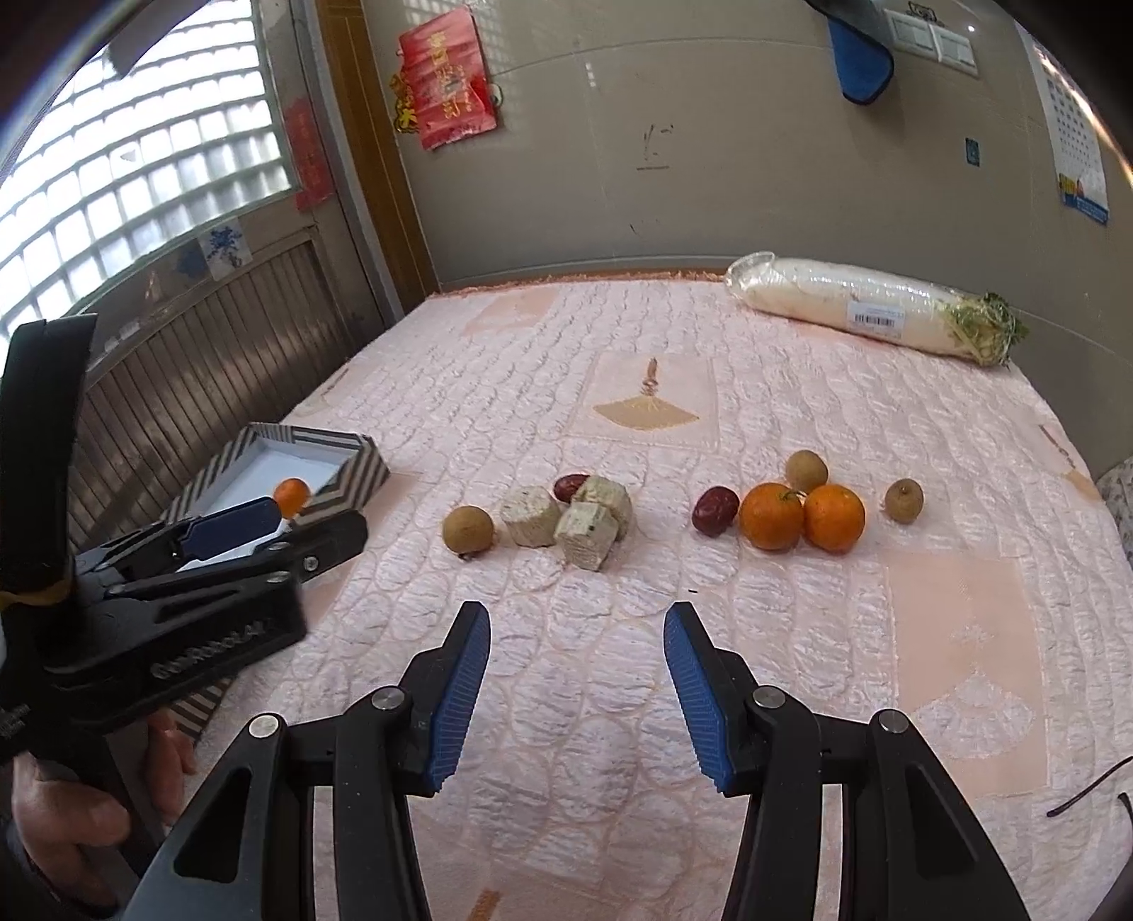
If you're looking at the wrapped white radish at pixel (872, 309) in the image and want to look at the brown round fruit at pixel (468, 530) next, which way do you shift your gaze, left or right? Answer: left
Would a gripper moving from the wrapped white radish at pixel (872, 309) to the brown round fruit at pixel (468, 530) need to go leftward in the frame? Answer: yes
